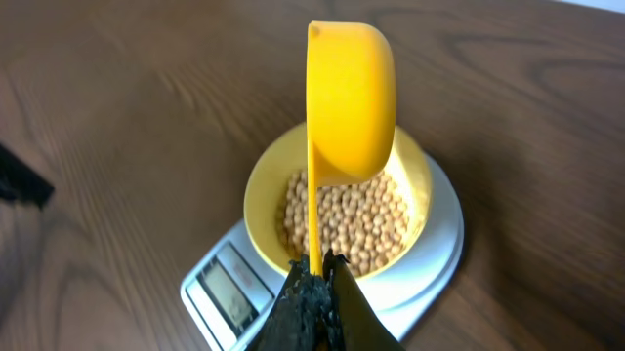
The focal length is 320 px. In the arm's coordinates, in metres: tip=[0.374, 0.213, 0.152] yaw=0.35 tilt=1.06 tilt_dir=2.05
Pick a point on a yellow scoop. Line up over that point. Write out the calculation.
Yellow scoop: pixel (350, 68)
Spot straight below the gripper: below the image
Error right in the image: about 0.020 m
Error up in the image: about 0.060 m
Image right, in the arm's axes = (cos(yaw), sin(yaw)) = (cos(0.35), sin(0.35)) = (0.939, 0.343)
Image up, in the arm's axes = (-sin(yaw), cos(yaw)) = (-0.343, 0.939)
Move = error right * image right + error up * image up = 0.020 * (0.939, 0.343) + 0.060 * (-0.343, 0.939) = (-0.002, 0.063) m
Goal = tip + move = (0.374, 0.213) + (-0.002, 0.063) = (0.372, 0.276) m
Length of the move = sqrt((-0.002)^2 + 0.063^2) = 0.063 m
Lined up before moving (within 0.02 m)? 0.063 >= 0.02, so no
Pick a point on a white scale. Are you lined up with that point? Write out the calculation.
White scale: pixel (230, 287)
Spot straight below the gripper: below the image
Error right in the image: about -0.097 m
Error up in the image: about 0.044 m
Image right, in the arm's axes = (cos(yaw), sin(yaw)) = (cos(0.35), sin(0.35)) = (0.939, 0.343)
Image up, in the arm's axes = (-sin(yaw), cos(yaw)) = (-0.343, 0.939)
Move = error right * image right + error up * image up = -0.097 * (0.939, 0.343) + 0.044 * (-0.343, 0.939) = (-0.106, 0.008) m
Goal = tip + move = (0.374, 0.213) + (-0.106, 0.008) = (0.268, 0.221) m
Length of the move = sqrt((-0.106)^2 + 0.008^2) = 0.106 m
Lined up (within 0.02 m)? 0.106 >= 0.02, so no
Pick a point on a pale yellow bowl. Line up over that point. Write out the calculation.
Pale yellow bowl: pixel (283, 159)
Spot straight below the gripper: below the image
Error right in the image: about -0.040 m
Error up in the image: about 0.119 m
Image right, in the arm's axes = (cos(yaw), sin(yaw)) = (cos(0.35), sin(0.35)) = (0.939, 0.343)
Image up, in the arm's axes = (-sin(yaw), cos(yaw)) = (-0.343, 0.939)
Move = error right * image right + error up * image up = -0.040 * (0.939, 0.343) + 0.119 * (-0.343, 0.939) = (-0.078, 0.098) m
Goal = tip + move = (0.374, 0.213) + (-0.078, 0.098) = (0.296, 0.311) m
Length of the move = sqrt((-0.078)^2 + 0.098^2) = 0.125 m
Lined up before moving (within 0.02 m)? 0.125 >= 0.02, so no
